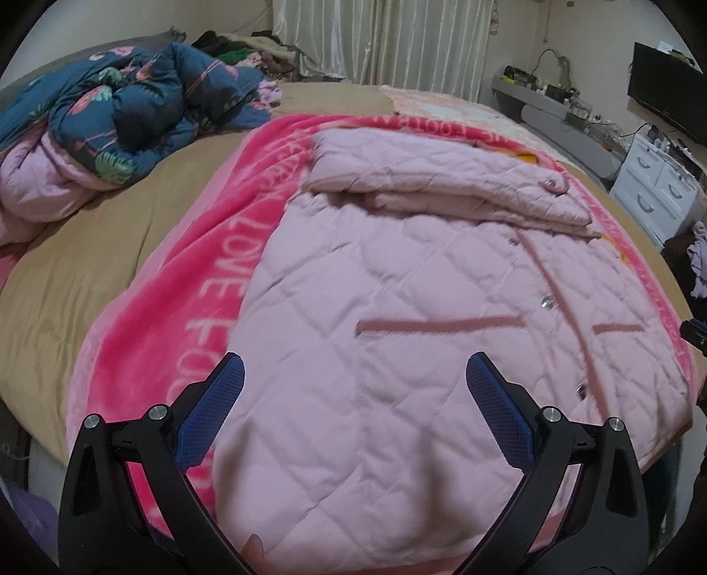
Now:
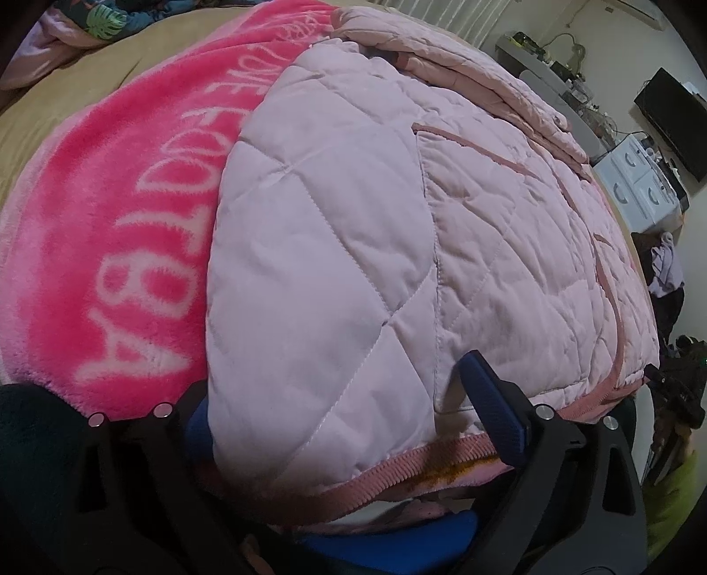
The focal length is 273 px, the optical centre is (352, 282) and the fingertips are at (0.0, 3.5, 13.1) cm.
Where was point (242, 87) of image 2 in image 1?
[227, 286]
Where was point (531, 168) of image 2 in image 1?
[504, 299]
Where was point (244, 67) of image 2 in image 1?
[229, 253]
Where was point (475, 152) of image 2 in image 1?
[417, 338]
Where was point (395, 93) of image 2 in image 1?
[352, 270]
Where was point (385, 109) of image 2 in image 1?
[330, 316]
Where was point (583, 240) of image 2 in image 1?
[562, 363]
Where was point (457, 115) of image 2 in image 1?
[421, 265]
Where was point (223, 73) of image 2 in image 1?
[212, 266]
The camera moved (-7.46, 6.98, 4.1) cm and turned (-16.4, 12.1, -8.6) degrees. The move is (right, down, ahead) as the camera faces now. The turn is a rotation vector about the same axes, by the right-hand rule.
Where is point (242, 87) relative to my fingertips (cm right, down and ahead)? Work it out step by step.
In image 1: (227, 286)
Lens distortion: too large to triangulate
Depth: about 16.0 cm
Right of the camera: about -8.6 cm
Down from the camera: about -15.2 cm
From the fingertips = (right, down, depth) - fingertips = (-8.6, -15.2, 16.0) - (0.0, 3.5, 13.1) = (-8.6, -18.7, 2.9) cm
Between the fingers? no
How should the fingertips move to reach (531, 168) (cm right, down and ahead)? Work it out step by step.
In image 1: (504, 299)
Lens distortion: too large to triangulate
Depth: about 19.8 cm
Right of the camera: about 16.6 cm
Down from the camera: about -10.6 cm
From the fingertips = (right, down, depth) - fingertips = (16.6, -10.6, 19.8) - (0.0, 3.5, 13.1) = (16.6, -14.1, 6.7) cm
Between the fingers? no
